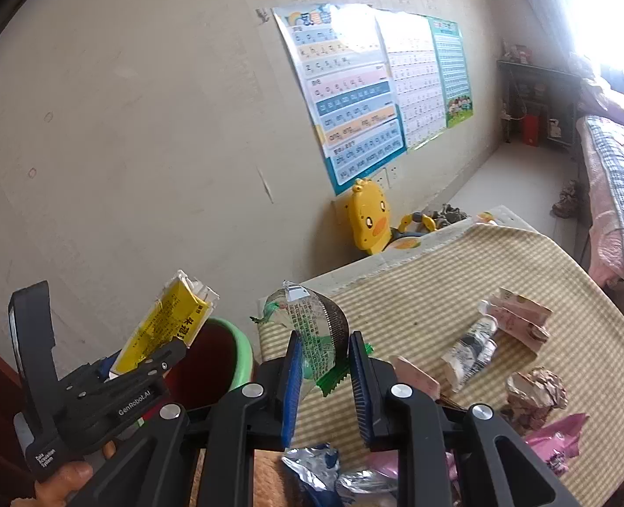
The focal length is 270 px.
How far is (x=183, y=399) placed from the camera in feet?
1.452

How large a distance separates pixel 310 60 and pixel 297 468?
2.696 feet

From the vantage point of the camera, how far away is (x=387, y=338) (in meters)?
0.339

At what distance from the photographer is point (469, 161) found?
1.365m

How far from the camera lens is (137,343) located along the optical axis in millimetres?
187

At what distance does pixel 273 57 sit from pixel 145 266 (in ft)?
1.866

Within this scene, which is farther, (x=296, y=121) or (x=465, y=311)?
(x=296, y=121)

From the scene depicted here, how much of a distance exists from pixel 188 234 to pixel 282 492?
20.88 inches

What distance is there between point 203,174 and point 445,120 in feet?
3.705

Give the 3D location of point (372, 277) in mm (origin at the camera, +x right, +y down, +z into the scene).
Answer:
(99, 39, 432)

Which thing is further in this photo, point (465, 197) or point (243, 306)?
point (465, 197)

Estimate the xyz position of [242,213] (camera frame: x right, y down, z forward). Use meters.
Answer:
(-0.168, -0.098, 0.634)

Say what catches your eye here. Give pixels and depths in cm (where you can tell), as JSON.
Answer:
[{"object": "pink wrapper", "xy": [555, 438]}, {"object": "crumpled tube", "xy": [472, 352], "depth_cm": 23.9}, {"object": "yellow duck toy", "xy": [367, 216], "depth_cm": 78.6}, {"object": "striped table", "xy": [454, 277], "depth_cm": 37.4}, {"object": "brown paper ball", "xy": [537, 394], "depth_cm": 16.1}]

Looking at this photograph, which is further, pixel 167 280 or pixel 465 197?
pixel 465 197

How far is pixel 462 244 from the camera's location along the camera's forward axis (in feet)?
1.374

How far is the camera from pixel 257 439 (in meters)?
0.060

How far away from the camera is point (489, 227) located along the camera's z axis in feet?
1.352

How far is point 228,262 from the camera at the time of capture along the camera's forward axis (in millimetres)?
653
